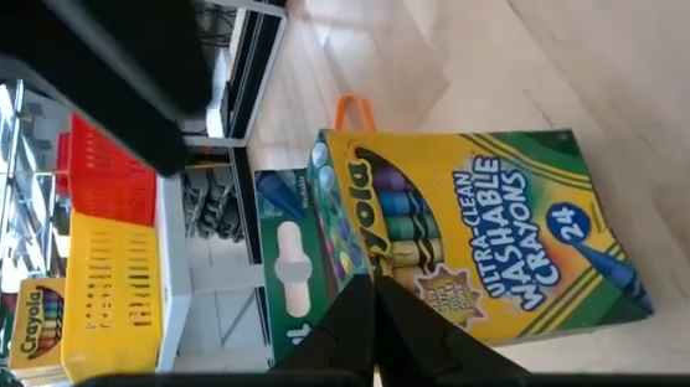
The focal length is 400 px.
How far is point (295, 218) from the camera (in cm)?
13.4
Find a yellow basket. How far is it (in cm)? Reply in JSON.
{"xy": [112, 308], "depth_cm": 27.0}
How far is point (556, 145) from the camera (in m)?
0.146
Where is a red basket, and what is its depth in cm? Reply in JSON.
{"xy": [112, 180], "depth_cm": 29.8}
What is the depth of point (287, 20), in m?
0.427
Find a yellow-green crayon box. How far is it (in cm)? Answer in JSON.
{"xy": [462, 212], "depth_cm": 12.6}
